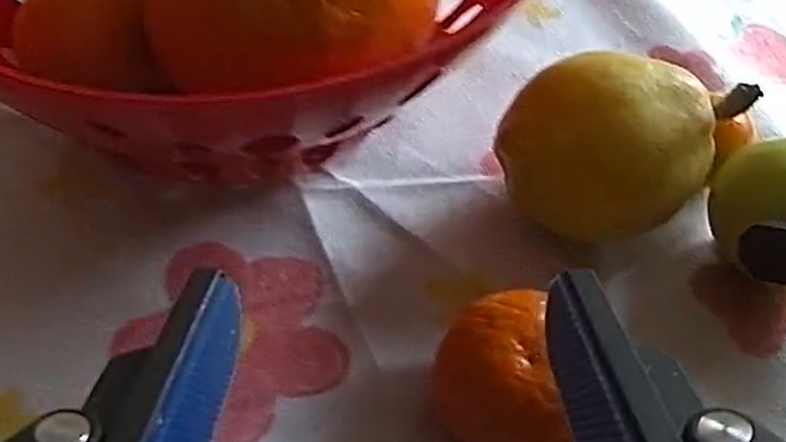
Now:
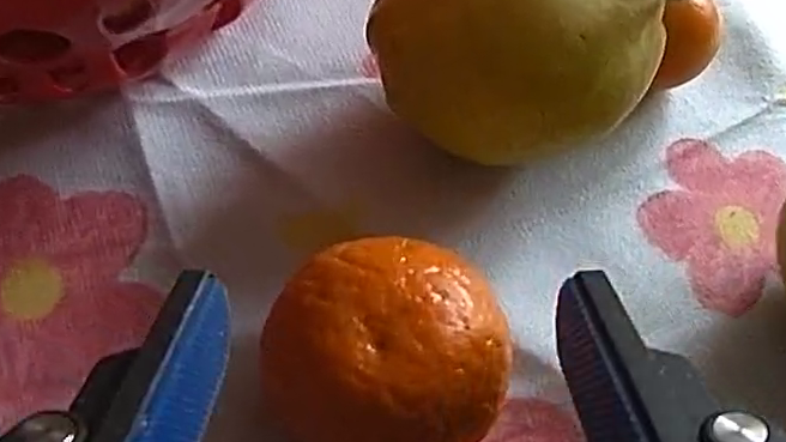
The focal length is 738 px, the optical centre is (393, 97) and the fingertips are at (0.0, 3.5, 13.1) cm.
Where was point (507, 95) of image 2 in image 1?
[605, 193]
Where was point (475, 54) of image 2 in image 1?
[583, 163]
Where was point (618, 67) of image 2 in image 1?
[682, 171]
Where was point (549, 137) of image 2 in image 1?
[630, 222]
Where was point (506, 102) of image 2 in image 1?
[604, 198]
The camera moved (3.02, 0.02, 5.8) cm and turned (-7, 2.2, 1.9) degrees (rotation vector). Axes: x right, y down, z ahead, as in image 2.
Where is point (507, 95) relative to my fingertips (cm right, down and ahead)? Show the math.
Same point in image 1: (605, 193)
Lens distortion: too large to triangulate
Depth by eye ≈ 15.3 cm
Right of the camera = (x − centre x) × depth / focal length = (507 − 393) × 15.3 / 738 = 2.4 cm
Down from the camera = (y − centre y) × depth / focal length = (95 − 97) × 15.3 / 738 = 0.0 cm
Offset = (right, down, depth) − fingertips = (2.4, 0.0, 15.3) − (0.0, 3.5, 13.1) = (2.4, -3.5, 2.2) cm
Between the fingers? no
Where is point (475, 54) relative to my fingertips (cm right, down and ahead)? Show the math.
Same point in image 1: (583, 163)
Lens distortion: too large to triangulate
Depth by eye ≈ 15.2 cm
Right of the camera = (x − centre x) × depth / focal length = (475 − 393) × 15.2 / 738 = 1.7 cm
Down from the camera = (y − centre y) × depth / focal length = (54 − 97) × 15.2 / 738 = -0.9 cm
Offset = (right, down, depth) − fingertips = (1.7, -0.9, 15.2) − (0.0, 3.5, 13.1) = (1.7, -4.4, 2.1) cm
Between the fingers? no
